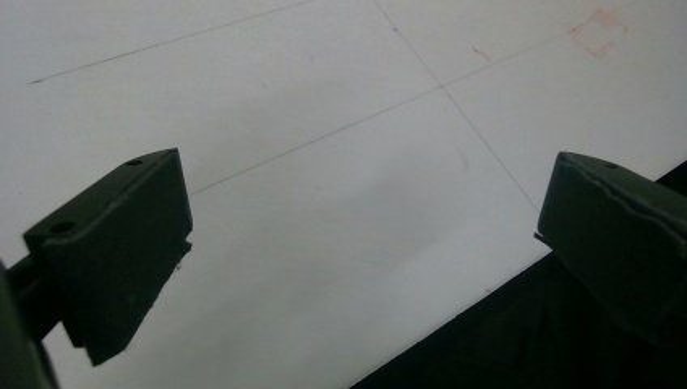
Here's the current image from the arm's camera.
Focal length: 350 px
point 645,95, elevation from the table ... 0.00 m
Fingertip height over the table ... 0.06 m
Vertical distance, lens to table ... 0.16 m
